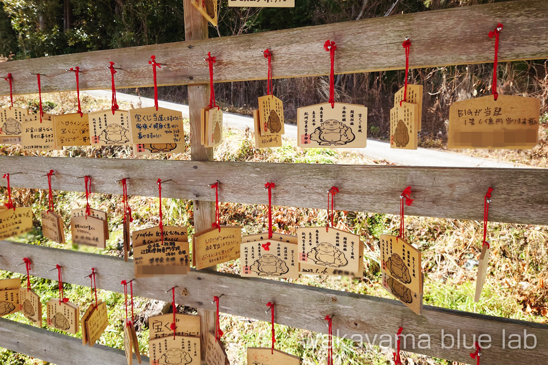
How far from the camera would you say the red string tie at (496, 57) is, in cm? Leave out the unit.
63.1
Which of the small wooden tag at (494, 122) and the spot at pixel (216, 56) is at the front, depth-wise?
small wooden tag at (494, 122)
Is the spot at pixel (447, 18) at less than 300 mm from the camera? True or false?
False.
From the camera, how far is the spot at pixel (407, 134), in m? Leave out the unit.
0.663
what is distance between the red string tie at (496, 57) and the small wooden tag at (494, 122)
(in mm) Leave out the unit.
115
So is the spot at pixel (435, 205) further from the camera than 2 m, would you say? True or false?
False.
